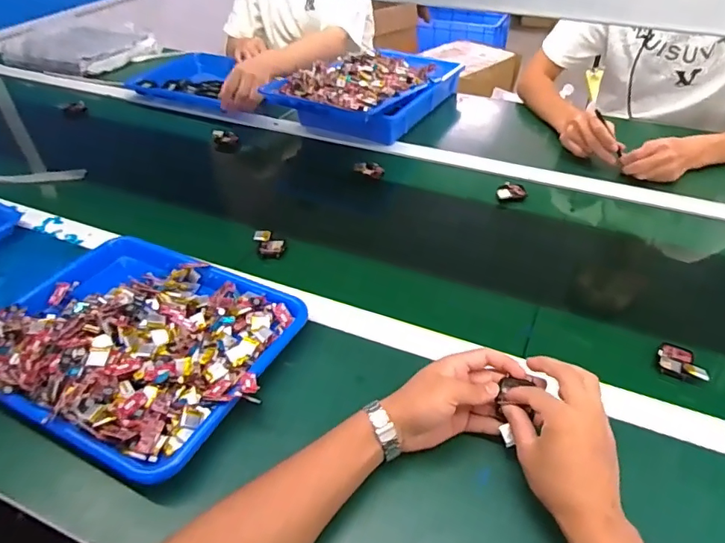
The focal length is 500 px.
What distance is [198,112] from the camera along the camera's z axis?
3.836ft

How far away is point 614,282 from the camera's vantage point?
45.62 inches

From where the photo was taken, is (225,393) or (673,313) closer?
(225,393)

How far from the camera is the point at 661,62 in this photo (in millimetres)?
904

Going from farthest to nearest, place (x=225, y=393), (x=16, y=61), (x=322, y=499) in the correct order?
1. (x=16, y=61)
2. (x=225, y=393)
3. (x=322, y=499)

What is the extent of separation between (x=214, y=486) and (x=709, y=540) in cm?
47.7

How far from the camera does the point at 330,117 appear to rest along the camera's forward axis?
933 millimetres

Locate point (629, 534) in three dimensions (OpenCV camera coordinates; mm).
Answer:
(202, 198, 362)

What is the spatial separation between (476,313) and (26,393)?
24.49 inches

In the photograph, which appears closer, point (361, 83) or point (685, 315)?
point (361, 83)

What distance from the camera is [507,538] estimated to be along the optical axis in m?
0.41

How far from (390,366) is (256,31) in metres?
1.11

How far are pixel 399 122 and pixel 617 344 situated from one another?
79.3 cm

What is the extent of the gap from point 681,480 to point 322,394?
379 mm

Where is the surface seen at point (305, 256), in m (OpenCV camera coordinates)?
(-0.082, -0.022, 0.750)

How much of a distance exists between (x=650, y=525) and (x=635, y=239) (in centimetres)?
78.9

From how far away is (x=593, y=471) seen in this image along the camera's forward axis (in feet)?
1.24

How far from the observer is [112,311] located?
1.865 feet

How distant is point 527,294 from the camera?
129.5cm

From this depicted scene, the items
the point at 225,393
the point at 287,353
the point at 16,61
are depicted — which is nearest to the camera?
the point at 225,393

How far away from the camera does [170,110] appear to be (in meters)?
1.17

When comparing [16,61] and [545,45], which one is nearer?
[545,45]

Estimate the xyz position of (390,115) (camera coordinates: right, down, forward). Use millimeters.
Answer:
(54, -286, 910)
